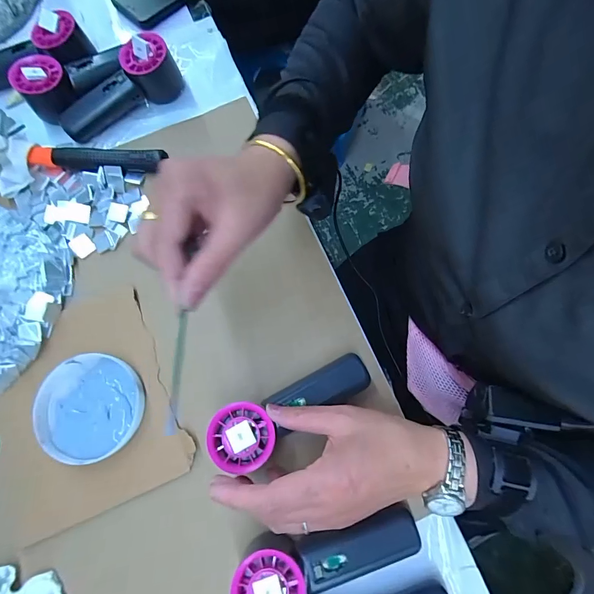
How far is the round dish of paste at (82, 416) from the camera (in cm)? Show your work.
Edge pixels: (32, 409), (145, 409)
Real span ≈ 11.1 cm
Span in pixels = 145 − 32 = 113 px
Focal length ≈ 350 px
Depth = focal length × real span / span in pixels = 350 × 11.1 / 113 = 34.4 cm
